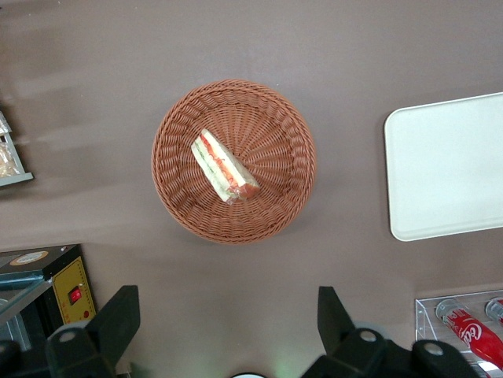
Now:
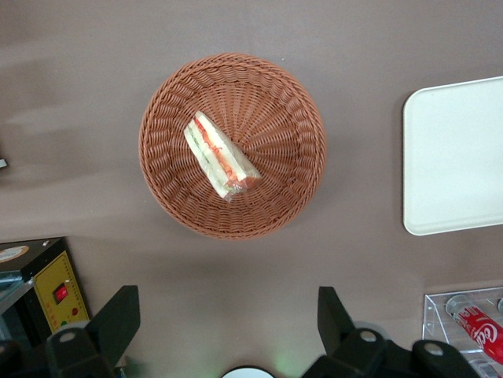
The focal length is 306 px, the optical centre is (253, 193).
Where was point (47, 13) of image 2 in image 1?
[78, 49]
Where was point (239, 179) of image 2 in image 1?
[239, 185]
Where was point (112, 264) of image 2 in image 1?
[122, 271]
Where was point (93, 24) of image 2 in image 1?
[116, 57]
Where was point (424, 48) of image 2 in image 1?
[398, 74]
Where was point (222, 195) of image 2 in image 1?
[224, 199]
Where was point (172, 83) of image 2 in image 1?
[182, 105]
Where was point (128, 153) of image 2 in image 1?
[141, 167]
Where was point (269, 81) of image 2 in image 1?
[266, 103]
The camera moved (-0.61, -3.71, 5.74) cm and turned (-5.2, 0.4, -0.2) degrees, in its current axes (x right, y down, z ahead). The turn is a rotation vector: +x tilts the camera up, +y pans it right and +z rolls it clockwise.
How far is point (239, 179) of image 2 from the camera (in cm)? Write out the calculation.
Match in image 1: (239, 185)
Lens distortion: small
With the camera's turn undone = (239, 185) rotated by (5.2, -0.4, 0.2) degrees = (237, 157)
Shift in y = 157 - 179 = -22 px
Pixels from centre = 157 - 193 = -36 px
Depth = (focal length × move down - pixels from centre × move ahead) / shift = (306 × (-3.71) - (-36) × 5.74) / (-22) = (-1135.26 - (-206.64)) / (-22) = -928.62 / (-22) = 42.2 cm
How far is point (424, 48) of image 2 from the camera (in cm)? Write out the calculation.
Match in image 1: (398, 74)
Lens distortion: small
With the camera's turn undone = (398, 74) rotated by (5.2, -0.4, 0.2) degrees = (402, 42)
Shift in x = 402 - 424 = -22 px
Pixels from centre = 402 - 253 = 149 px
Depth = (focal length × move right - pixels from centre × move ahead) / shift = (306 × (-0.61) - 149 × 5.74) / (-22) = (-186.66 - 855.26) / (-22) = -1041.92 / (-22) = 47.4 cm
